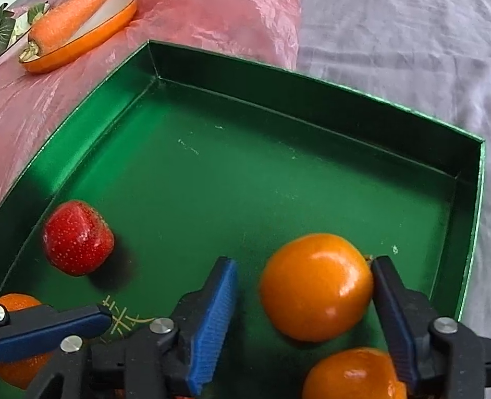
(1) Depth-wise, how much farther is the point at (223, 50) than the point at (220, 283)? In inches, please. Digits only.
Solution: 4.7
(2) Depth-wise, how much farther is the point at (131, 191) than the point at (468, 216)? In inches, please. Digits only.
Solution: 2.4
(3) Depth-wise, how much farther is the point at (295, 97) than the point at (111, 377)? In inches, please. Digits only.
Solution: 3.9
